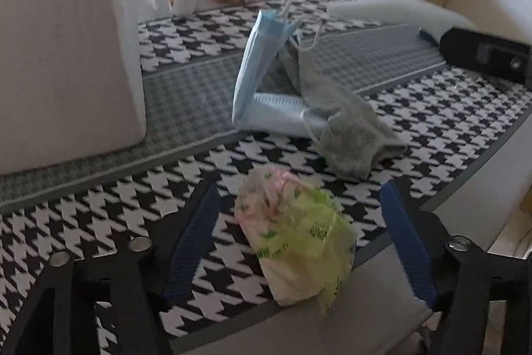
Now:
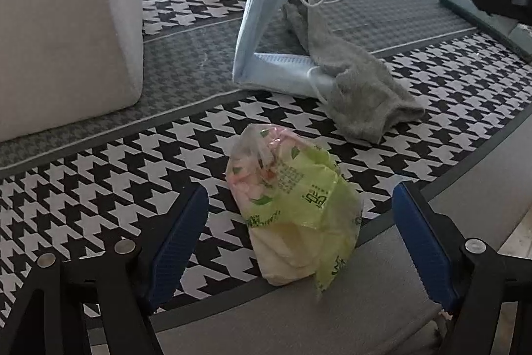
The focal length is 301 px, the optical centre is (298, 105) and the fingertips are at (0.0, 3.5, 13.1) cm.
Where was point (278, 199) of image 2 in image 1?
[284, 233]
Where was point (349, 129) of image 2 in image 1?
[340, 166]
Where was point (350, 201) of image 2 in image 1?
[347, 234]
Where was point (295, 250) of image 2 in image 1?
[301, 276]
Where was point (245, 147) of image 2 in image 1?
[252, 188]
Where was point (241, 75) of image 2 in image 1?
[240, 117]
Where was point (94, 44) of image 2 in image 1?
[101, 86]
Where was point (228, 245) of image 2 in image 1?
[240, 273]
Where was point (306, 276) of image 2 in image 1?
[311, 296]
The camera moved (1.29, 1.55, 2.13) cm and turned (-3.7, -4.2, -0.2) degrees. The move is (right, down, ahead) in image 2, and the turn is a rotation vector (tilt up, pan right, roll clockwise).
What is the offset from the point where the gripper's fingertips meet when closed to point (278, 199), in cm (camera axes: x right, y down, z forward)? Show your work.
Match in image 1: (284, 233)
Lens distortion: small
Without the rotation = (284, 233) rotated by (3.7, 4.2, 0.2) degrees = (306, 211)
Parallax in x = 306 − 278 = 28 px
Pixels from centre = 306 − 298 = 8 px
Depth = (focal length × move right − pixels from centre × move ahead) ÷ parallax = (301 × 1.29 − 8 × 2.13) ÷ 28 = (388.29 − 17.04) ÷ 28 = 371.25 ÷ 28 = 13.3 cm
Right of the camera ≈ -0.9 cm
Down from the camera ≈ 4.3 cm
Offset = (right, down, depth) − fingertips = (-0.9, 4.3, 13.3) − (0.0, 3.5, 13.1) = (-0.9, 0.8, 0.2) cm
Between the fingers? yes
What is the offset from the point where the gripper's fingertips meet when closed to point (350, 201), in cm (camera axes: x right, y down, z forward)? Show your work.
Match in image 1: (347, 234)
Lens distortion: too large to triangulate
Depth by eye ≈ 12.9 cm
Right of the camera ≈ 2.3 cm
Down from the camera ≈ 4.3 cm
Offset = (right, down, depth) − fingertips = (2.3, 4.3, 12.9) − (0.0, 3.5, 13.1) = (2.3, 0.8, -0.2) cm
Between the fingers? maybe
